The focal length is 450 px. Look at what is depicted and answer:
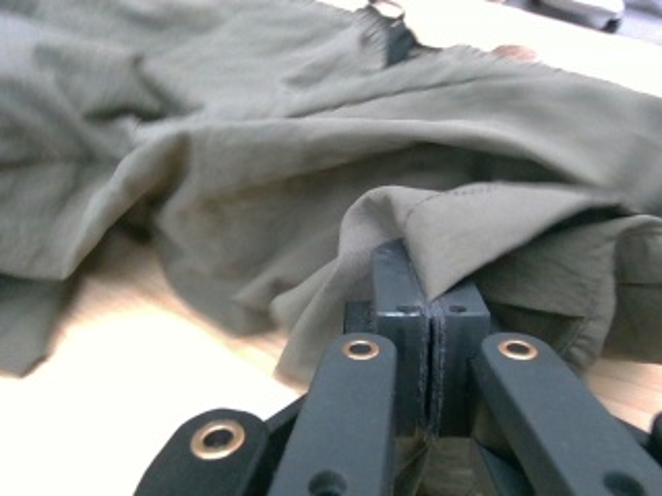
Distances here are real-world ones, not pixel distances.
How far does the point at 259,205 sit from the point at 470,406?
12.5cm

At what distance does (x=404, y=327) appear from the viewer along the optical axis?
0.08 metres

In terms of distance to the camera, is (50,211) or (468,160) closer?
(468,160)

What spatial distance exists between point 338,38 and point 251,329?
0.24 m

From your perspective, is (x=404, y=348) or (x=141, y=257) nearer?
(x=404, y=348)

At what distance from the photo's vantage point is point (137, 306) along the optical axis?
0.23m

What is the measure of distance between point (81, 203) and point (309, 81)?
163mm

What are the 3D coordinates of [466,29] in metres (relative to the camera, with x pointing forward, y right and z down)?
(0.402, 0.125, -0.201)

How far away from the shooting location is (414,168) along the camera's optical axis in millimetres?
151

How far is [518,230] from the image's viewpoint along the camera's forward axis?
0.291 feet

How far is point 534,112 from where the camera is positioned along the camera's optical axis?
0.437 feet

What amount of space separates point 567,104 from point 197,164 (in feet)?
0.43

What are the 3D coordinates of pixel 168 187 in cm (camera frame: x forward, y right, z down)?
(19.5, -6.7, -2.6)

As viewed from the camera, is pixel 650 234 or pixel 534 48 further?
pixel 534 48

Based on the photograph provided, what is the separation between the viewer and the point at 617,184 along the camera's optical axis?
107mm

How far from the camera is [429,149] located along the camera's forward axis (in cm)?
14.2

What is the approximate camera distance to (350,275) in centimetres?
12.7
